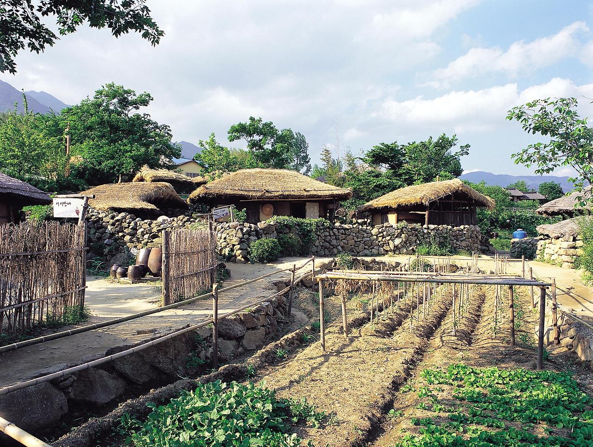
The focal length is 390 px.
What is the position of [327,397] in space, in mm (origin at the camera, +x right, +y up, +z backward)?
(368, -2042, -4590)

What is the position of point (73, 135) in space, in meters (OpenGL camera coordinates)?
(-13.11, 5.16, -22.92)

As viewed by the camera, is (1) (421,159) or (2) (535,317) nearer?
(2) (535,317)

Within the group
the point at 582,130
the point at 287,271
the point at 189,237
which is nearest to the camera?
the point at 582,130

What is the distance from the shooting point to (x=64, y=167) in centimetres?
2089

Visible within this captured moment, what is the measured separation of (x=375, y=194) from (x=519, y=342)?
19539 millimetres

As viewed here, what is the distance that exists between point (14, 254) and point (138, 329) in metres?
2.05

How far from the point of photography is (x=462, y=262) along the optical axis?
48.6 feet

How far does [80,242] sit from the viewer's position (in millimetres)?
6535

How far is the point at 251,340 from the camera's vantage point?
23.6 feet

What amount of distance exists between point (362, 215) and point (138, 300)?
61.5ft

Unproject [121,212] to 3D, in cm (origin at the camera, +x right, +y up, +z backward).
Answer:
(-758, 49, -1686)

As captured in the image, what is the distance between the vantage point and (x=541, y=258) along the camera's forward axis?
16344mm

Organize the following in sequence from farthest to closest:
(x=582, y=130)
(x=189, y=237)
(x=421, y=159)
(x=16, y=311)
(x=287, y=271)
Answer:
(x=421, y=159), (x=287, y=271), (x=189, y=237), (x=582, y=130), (x=16, y=311)

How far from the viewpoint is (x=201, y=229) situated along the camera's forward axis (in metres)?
8.75

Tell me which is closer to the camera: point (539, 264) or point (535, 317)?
point (535, 317)

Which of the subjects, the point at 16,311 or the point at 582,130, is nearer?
the point at 16,311

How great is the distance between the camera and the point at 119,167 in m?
21.6

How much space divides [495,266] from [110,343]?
9.69 metres

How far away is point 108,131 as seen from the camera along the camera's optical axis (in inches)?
855

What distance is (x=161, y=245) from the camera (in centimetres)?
1166

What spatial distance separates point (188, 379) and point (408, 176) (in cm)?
2364

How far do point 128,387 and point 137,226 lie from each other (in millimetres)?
10183
